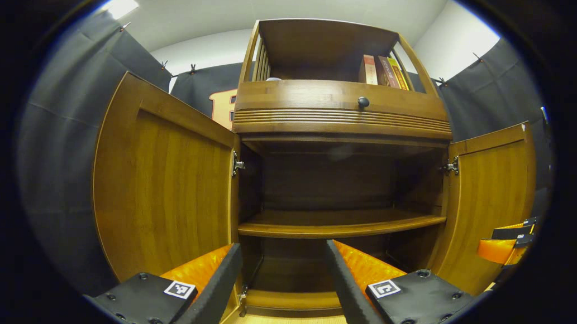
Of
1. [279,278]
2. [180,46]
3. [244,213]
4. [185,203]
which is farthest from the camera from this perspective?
[180,46]

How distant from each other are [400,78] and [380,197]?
57.6 centimetres

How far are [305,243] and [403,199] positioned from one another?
1.533ft

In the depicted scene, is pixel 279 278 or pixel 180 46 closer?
pixel 279 278

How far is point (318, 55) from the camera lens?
74.8 cm

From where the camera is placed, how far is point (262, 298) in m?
0.430

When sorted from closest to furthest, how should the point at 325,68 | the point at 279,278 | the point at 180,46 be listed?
the point at 279,278 → the point at 325,68 → the point at 180,46

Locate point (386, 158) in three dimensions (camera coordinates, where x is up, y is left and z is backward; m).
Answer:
(0.021, -0.434, -0.709)

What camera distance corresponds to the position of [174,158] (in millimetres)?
198

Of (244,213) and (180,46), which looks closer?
(244,213)

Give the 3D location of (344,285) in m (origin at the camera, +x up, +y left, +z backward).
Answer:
(-0.087, -0.036, -0.082)

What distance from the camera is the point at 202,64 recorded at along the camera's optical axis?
1.120 m

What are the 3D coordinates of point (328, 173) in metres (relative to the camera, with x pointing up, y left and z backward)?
(-0.053, -0.160, -0.705)

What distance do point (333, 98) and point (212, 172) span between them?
0.318 metres

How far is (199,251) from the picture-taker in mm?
231

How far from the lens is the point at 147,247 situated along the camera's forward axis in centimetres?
13.4

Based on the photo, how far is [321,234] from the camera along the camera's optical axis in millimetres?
357

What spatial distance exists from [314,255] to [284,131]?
0.650m

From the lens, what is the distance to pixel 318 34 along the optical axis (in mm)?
598

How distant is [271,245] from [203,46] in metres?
1.903

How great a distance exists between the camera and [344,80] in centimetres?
82.5

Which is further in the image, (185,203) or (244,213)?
(244,213)

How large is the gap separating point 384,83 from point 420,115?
291 mm
